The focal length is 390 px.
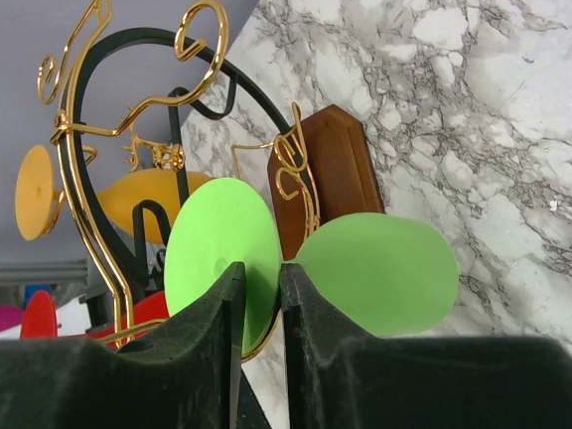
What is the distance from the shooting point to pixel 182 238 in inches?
6.99

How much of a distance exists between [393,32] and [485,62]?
0.350ft

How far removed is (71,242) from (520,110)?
2.604 ft

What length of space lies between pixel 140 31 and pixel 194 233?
0.217 metres

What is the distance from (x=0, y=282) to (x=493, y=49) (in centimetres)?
85.4

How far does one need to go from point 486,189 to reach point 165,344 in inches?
13.57

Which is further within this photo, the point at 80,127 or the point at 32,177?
the point at 32,177

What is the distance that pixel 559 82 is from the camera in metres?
0.321

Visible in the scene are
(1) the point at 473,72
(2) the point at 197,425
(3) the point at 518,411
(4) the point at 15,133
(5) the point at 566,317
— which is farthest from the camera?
(4) the point at 15,133

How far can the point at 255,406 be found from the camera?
0.499 meters

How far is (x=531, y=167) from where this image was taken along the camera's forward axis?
1.078ft

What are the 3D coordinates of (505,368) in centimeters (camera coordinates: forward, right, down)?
(3.3, 1.9, 1.3)

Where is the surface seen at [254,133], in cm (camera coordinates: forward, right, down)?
(54.2, -4.3, -11.2)

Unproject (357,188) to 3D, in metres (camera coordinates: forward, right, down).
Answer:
(0.416, 0.075, -0.028)

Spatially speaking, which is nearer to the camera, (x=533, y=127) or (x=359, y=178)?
(x=533, y=127)

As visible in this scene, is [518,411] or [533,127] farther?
[533,127]

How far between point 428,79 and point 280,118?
6.25 inches

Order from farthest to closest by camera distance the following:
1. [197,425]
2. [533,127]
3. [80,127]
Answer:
[533,127], [80,127], [197,425]

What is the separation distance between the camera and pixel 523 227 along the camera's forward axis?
32.8 centimetres

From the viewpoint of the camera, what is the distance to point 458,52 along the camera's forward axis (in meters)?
0.375

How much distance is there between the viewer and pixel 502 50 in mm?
351

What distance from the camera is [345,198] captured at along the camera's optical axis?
0.423 m

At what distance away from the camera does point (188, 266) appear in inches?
6.82
